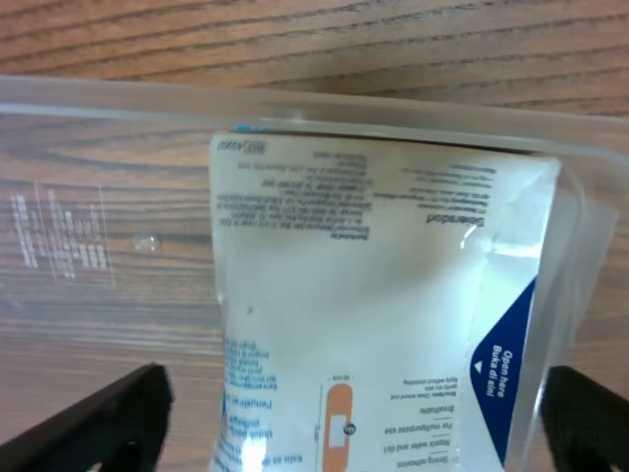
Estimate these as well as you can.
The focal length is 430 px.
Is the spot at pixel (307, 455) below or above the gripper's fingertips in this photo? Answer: The spot at pixel (307, 455) appears below the gripper's fingertips in the photo.
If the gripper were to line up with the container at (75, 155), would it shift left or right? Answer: Hmm, left.
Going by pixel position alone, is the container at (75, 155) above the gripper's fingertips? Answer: Yes.
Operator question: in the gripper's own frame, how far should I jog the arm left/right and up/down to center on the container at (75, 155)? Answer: The gripper should go 4.6 in left and 1.1 in up.
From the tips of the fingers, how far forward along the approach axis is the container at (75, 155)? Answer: 4.1 in ahead.
